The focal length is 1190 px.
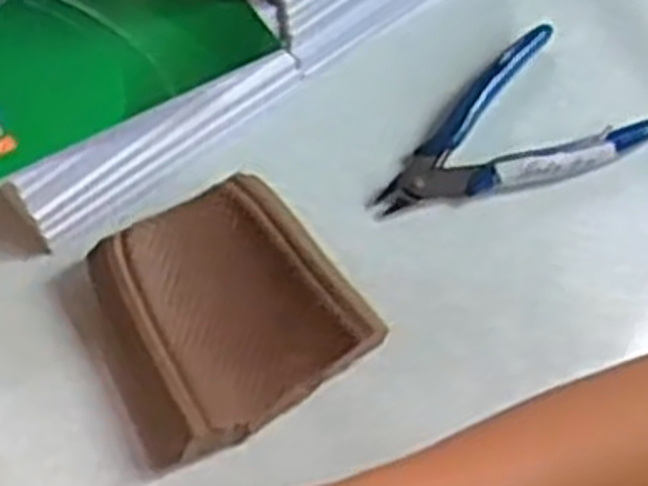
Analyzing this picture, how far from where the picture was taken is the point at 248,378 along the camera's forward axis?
42.7 centimetres

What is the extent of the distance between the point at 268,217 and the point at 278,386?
0.227 feet

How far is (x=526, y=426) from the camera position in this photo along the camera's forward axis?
35.0 cm

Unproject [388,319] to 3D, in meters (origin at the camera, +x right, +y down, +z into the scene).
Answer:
(0.025, 0.030, 0.467)

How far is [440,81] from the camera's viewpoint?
543 millimetres

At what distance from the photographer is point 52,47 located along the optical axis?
18.21 inches

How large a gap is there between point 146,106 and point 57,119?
0.112ft

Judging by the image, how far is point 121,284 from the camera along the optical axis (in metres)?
0.440

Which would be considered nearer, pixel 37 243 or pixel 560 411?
pixel 560 411

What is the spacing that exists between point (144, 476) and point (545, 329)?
0.535 ft

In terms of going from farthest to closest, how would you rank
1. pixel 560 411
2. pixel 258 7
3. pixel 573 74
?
1. pixel 573 74
2. pixel 258 7
3. pixel 560 411

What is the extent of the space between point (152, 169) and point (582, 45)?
0.691ft

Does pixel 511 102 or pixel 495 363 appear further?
pixel 511 102

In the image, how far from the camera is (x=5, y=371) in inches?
17.30

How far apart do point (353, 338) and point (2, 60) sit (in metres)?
0.174

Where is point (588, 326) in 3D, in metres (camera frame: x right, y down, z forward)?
(0.103, 0.032, 0.469)

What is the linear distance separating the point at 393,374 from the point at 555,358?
0.207ft

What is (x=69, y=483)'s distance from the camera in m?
0.424

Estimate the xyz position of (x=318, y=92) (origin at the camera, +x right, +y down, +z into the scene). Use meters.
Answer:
(-0.003, -0.065, 0.513)

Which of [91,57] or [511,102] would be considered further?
[511,102]

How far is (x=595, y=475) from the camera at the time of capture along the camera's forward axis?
34.1 cm

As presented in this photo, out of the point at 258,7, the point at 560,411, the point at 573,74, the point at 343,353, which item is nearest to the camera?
the point at 560,411

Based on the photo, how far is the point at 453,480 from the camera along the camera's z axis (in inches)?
13.04
